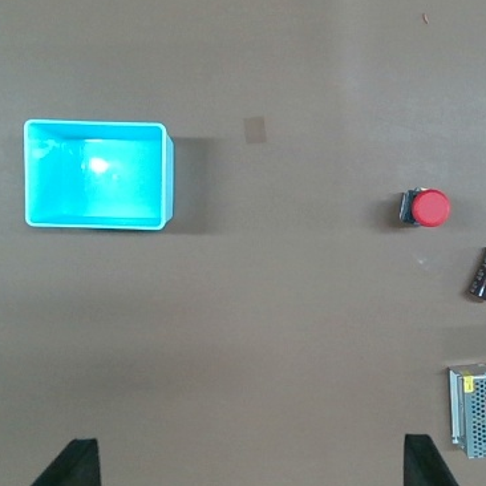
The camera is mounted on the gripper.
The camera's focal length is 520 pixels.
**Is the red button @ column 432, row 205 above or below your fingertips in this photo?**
In the photo, the red button @ column 432, row 205 is above the fingertips.

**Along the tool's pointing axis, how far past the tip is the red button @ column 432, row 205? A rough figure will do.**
Ignoring sideways offset, the red button @ column 432, row 205 is ahead of the fingertips along the approach axis by 0.37 metres.

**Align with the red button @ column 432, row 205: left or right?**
Horizontally, the red button @ column 432, row 205 is offset from the gripper to the right.

